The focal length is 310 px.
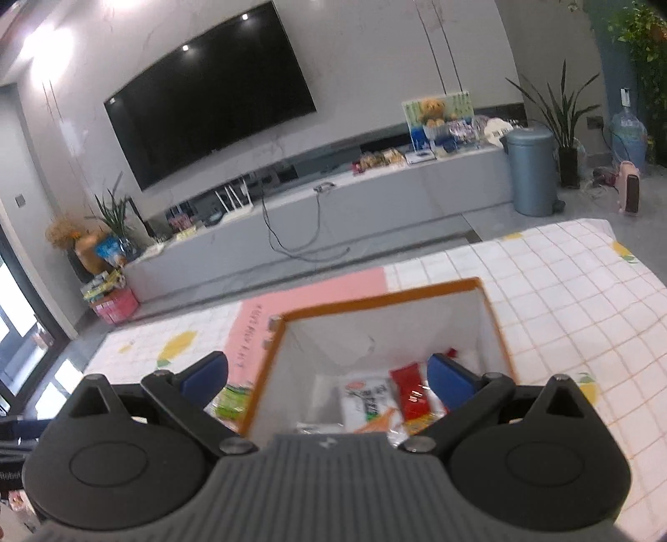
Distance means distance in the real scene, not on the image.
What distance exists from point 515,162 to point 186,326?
55.76 inches

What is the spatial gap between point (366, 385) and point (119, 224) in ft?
6.764

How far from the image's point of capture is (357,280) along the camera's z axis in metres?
0.545

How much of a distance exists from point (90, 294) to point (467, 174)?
2.432 m

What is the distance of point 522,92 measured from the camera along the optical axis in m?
1.207

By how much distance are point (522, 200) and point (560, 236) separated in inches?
38.80

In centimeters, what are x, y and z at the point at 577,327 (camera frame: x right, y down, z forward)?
(30.5, 5.6, 29.2)

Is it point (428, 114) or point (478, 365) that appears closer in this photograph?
point (478, 365)

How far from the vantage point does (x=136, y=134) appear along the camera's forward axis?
1.439 metres

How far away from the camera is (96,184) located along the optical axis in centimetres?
170.6

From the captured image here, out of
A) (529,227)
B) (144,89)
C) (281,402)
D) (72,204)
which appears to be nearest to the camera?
(281,402)

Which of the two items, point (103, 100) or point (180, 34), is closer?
point (180, 34)

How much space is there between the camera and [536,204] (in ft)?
3.871

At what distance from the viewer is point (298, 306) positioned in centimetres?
54.2

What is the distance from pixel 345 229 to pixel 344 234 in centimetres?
3.2

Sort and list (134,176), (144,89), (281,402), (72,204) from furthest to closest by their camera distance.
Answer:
(72,204), (134,176), (144,89), (281,402)

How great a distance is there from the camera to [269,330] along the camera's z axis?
0.509m

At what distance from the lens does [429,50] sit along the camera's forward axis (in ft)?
4.017

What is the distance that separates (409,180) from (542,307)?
1.166 meters

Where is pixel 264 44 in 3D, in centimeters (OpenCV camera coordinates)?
(-31.4, -115.6, 117.9)

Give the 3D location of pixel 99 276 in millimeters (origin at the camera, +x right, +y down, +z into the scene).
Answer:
(-1594, -34, 1748)

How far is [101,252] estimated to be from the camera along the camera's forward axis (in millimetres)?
1757

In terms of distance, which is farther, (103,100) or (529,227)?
(103,100)
